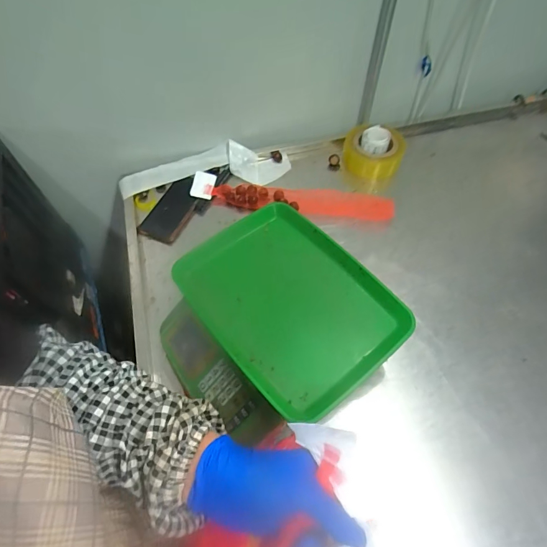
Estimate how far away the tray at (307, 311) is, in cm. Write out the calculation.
Edge pixels: (218, 232), (360, 385)
True size ≈ 29.8 cm
Apparent size = √((360 - 218)² + (385 - 232)²) = 209 px
Focal length ≈ 370 px
Depth = focal length · true size / apparent size = 370 · 29.8 / 209 = 52.8 cm
